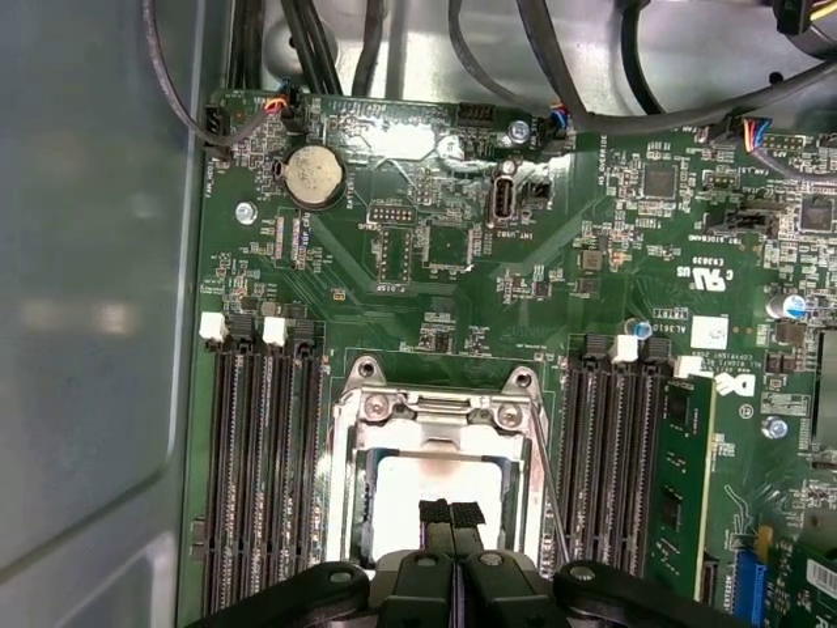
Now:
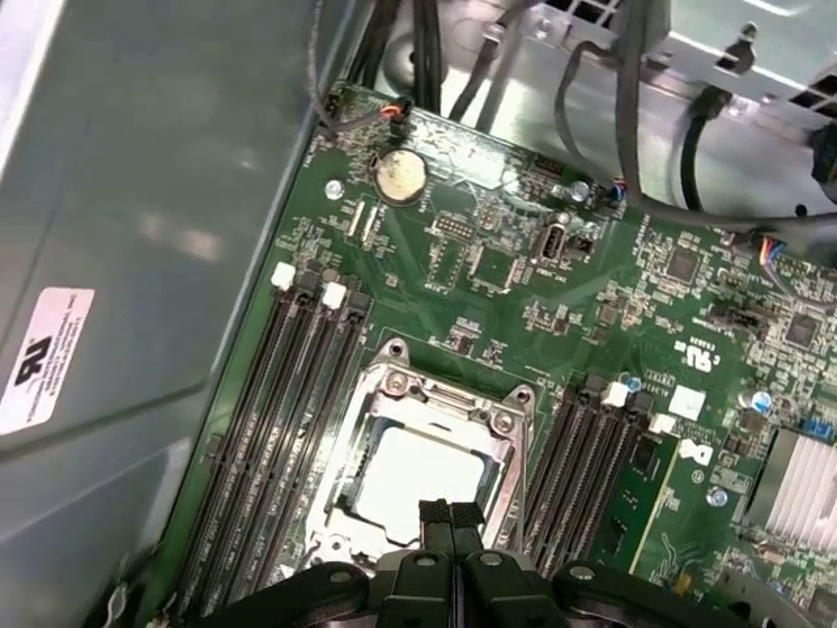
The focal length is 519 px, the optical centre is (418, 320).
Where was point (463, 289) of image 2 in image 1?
[421, 280]
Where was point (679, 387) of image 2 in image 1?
[696, 318]
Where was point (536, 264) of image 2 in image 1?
[495, 228]
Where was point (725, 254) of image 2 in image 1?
[703, 153]
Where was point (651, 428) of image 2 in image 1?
[677, 374]
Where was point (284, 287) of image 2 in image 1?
[217, 337]
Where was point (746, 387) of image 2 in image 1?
[772, 295]
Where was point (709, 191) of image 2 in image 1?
[665, 88]
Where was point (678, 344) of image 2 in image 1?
[680, 270]
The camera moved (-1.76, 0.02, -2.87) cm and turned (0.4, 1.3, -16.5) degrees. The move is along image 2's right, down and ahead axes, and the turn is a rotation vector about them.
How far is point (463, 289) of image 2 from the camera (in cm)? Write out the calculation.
Same point in image 1: (421, 280)
Lens distortion: small
Corrected for the turn = (421, 280) rotated by (-0.4, -1.3, 16.5) degrees = (420, 284)
Parallax in x = 420 - 463 = -43 px
Pixels from centre = 420 - 418 = 2 px
Depth = (focal length · move right - pixels from centre · move ahead) / parallax = (519 · (-1.76) - 2 · (-2.87)) / (-43) = (-913.44 - (-5.74)) / (-43) = -907.7 / (-43) = 21.1 cm
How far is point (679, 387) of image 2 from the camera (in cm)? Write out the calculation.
Same point in image 1: (696, 318)
Lens distortion: small
Corrected for the turn = (696, 318) rotated by (-0.4, -1.3, 16.5) degrees = (670, 398)
Parallax in y = 398 - 387 = 11 px
Pixels from centre = 398 - 320 = 78 px
Depth = (focal length · move down - pixels from centre · move ahead) / parallax = (519 · 0.02 - 78 · (-2.87)) / 11 = (10.38 - (-223.86)) / 11 = 234.24 / 11 = 21.3 cm
